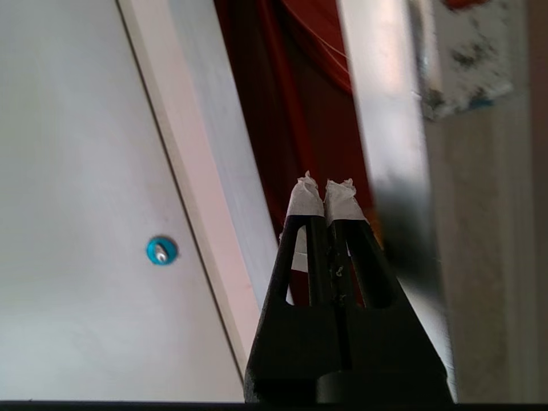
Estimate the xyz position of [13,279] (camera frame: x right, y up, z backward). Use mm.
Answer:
(-436, -125, -631)

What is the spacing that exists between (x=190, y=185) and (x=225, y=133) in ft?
0.816

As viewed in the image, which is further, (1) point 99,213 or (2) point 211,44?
(1) point 99,213

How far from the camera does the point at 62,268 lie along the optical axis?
0.624m

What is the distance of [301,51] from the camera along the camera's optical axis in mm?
428

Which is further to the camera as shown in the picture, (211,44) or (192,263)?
(192,263)

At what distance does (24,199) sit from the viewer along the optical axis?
1.957 ft

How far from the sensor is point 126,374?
664 mm

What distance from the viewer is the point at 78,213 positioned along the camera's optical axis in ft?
1.970

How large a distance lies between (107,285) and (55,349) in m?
0.160

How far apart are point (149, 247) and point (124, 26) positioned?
1.089ft

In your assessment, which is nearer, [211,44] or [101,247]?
[211,44]

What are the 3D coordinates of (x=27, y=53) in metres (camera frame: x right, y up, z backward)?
(-0.353, 0.218, -0.538)

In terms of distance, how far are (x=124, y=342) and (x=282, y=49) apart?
0.551 m

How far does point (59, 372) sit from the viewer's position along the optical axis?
2.191ft

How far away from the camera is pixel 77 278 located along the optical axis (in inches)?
24.71

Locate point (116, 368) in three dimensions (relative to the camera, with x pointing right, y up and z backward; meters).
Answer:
(-0.280, -0.290, -0.662)

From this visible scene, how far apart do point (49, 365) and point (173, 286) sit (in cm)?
27.7

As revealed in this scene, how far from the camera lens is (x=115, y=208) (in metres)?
0.598

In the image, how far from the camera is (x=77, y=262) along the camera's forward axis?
62.1 cm

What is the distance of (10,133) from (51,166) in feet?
0.242
